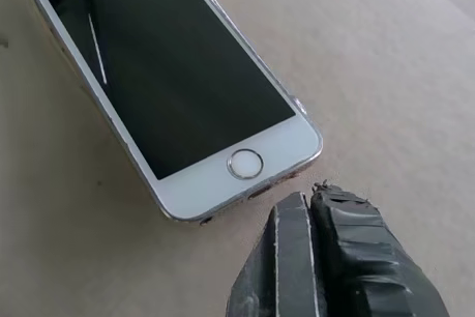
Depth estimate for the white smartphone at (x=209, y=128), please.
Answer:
13.3 cm
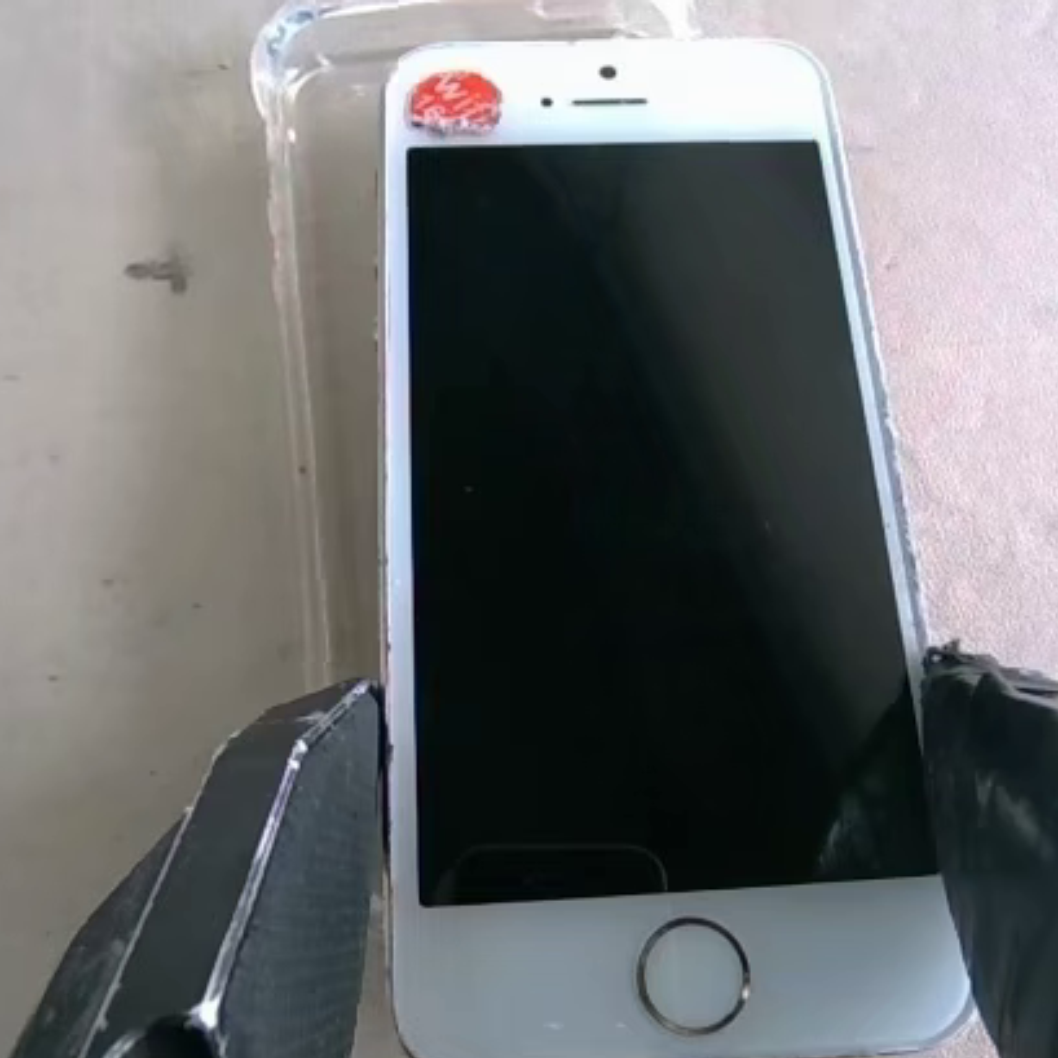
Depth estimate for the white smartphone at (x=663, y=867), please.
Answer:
9.5 cm
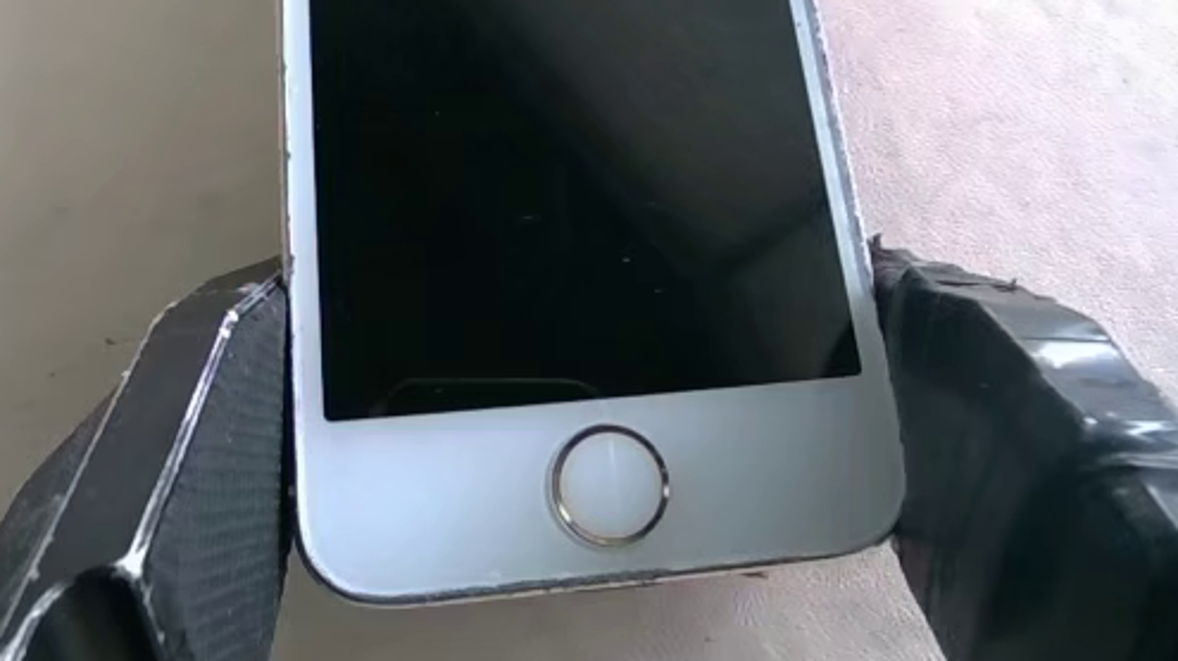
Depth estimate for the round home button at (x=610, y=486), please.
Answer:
8.4 cm
